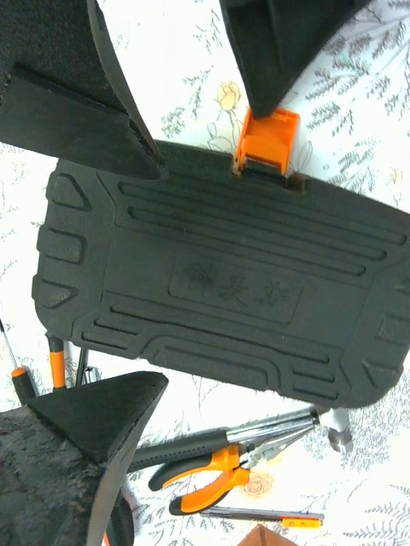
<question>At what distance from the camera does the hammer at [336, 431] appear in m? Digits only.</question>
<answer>0.29</answer>
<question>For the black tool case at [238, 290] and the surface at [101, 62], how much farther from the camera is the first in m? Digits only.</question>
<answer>0.13</answer>
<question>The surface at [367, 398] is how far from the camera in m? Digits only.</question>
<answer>0.22</answer>
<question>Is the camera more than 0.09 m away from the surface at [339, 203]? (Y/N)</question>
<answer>Y</answer>
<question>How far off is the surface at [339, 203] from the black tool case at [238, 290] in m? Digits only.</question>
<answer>0.08</answer>
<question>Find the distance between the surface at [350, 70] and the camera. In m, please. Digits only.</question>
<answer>0.23</answer>
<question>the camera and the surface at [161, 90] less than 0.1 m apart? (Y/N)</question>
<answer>N</answer>
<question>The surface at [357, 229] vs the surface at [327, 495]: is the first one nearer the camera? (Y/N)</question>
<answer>Y</answer>
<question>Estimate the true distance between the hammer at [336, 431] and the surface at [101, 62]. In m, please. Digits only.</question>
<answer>0.32</answer>
